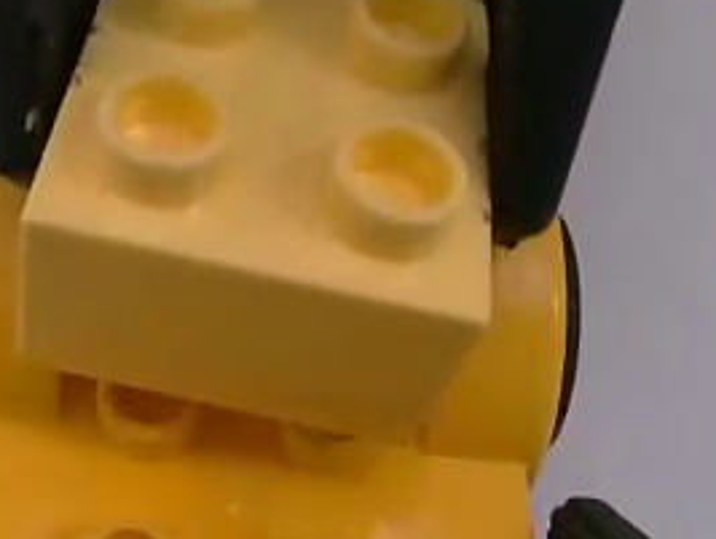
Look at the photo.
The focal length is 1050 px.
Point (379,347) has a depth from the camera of 0.076 m.
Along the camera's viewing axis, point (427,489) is 0.093 m out.
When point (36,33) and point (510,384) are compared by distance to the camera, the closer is point (36,33).
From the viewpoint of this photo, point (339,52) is 0.083 m away.
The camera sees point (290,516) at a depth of 0.090 m.
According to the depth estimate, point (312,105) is 0.079 m from the camera.
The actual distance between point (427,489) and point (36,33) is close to 0.050 m.
